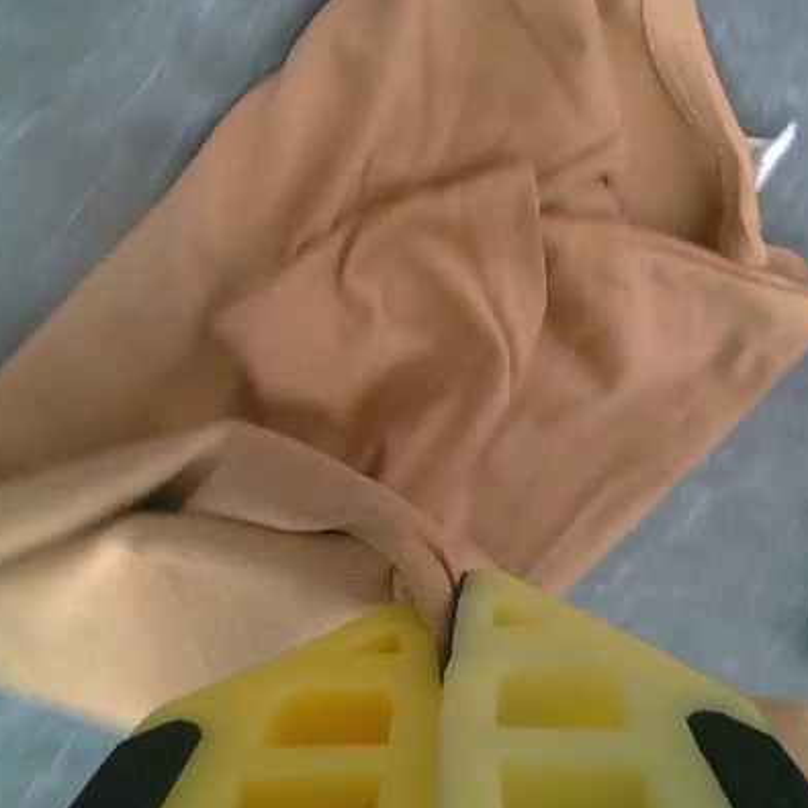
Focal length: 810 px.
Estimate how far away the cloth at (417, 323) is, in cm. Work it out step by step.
True size ≈ 24.0 cm
Edge pixels: (60, 703), (699, 23)
Size in the image = sqrt((699 - 60)^2 + (703 - 23)^2) = 933 px
Distance from the camera = focal length * true size / size in the image = 810 * 24.0 / 933 = 20.8 cm
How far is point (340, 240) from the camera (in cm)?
19.0
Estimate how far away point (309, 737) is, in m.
0.067
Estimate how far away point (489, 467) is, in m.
0.262
